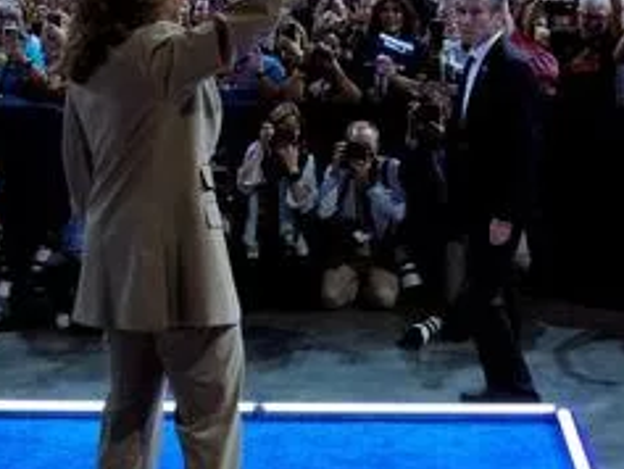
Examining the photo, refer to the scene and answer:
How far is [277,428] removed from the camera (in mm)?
5421

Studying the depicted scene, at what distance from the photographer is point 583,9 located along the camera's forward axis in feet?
28.1

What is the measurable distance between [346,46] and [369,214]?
80.3 inches

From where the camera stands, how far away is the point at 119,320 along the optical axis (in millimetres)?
3296

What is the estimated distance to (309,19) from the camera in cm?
1104

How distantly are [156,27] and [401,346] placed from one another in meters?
4.78

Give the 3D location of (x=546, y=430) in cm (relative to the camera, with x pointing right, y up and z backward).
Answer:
(86, -72, -527)

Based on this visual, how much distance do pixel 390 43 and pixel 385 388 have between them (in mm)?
2239

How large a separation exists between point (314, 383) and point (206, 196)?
157 inches

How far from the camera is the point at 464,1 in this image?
245 inches

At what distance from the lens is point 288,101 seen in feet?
28.2

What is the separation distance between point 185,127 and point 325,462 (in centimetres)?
208

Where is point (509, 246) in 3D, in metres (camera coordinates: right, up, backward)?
(0.86, -0.05, -6.24)

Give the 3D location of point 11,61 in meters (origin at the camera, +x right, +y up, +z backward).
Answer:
(-1.80, 1.04, -8.83)

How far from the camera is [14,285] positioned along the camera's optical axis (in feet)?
27.9

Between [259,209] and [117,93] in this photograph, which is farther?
[259,209]

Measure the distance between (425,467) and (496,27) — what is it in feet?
7.06

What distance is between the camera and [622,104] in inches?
335

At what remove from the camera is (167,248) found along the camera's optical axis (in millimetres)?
3285
